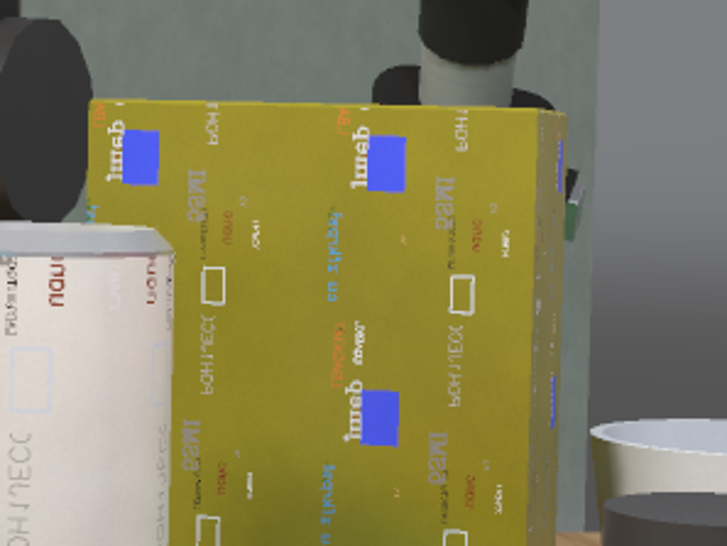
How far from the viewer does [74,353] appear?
45.3 cm

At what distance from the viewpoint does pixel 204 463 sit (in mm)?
547

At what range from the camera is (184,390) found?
21.55 inches

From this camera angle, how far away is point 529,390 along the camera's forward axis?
1.746 ft

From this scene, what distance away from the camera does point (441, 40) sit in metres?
1.130

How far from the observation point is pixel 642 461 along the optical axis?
0.545 meters

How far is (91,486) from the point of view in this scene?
17.97 inches

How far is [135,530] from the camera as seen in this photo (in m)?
0.464
